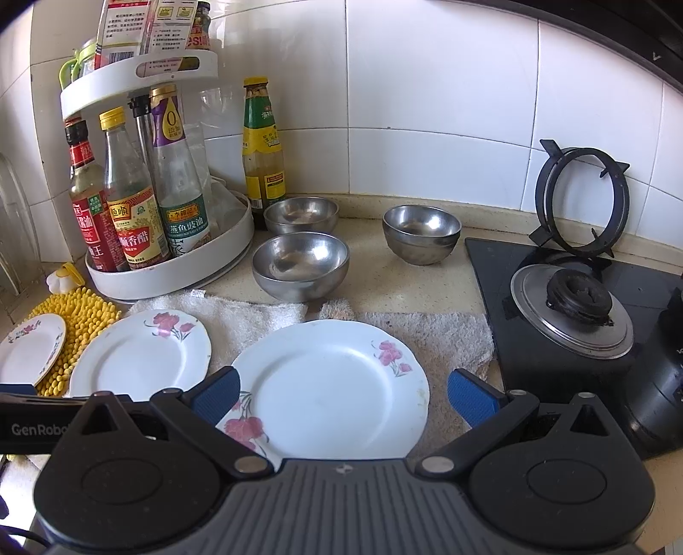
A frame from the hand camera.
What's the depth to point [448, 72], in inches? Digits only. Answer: 15.8
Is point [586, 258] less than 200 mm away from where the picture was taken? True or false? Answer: false
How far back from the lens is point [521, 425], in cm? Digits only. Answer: 7.0
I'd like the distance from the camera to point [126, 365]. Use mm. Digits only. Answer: 279
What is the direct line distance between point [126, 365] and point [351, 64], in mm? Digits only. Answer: 536
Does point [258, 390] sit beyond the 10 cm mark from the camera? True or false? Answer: true
